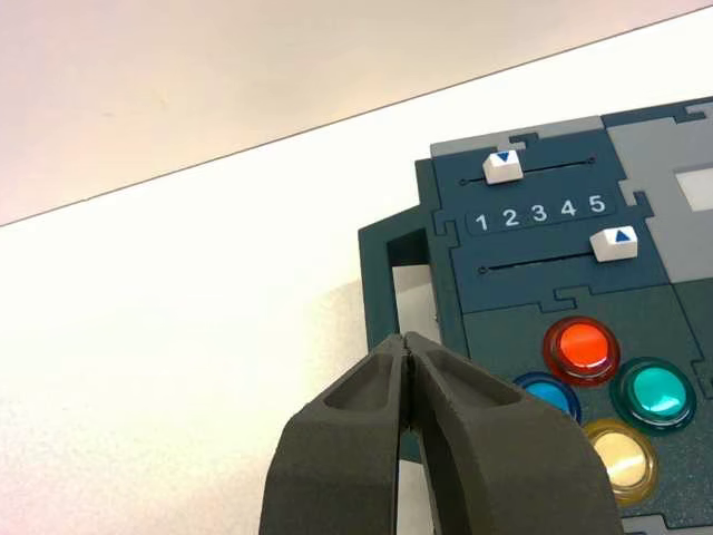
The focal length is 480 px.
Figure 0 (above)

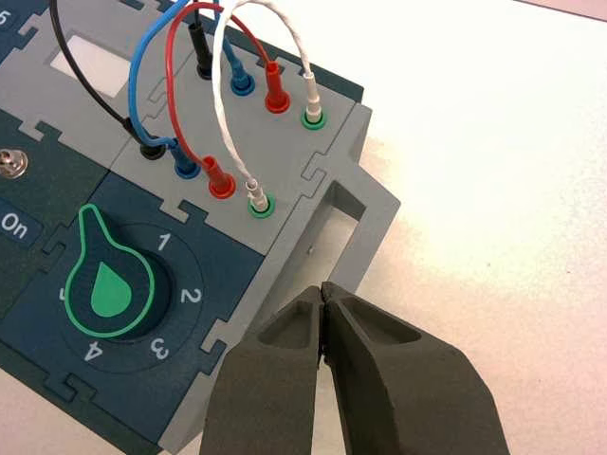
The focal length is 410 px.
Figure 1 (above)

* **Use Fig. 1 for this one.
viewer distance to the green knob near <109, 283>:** 7.1 inches
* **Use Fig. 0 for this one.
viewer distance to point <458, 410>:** 3.4 inches
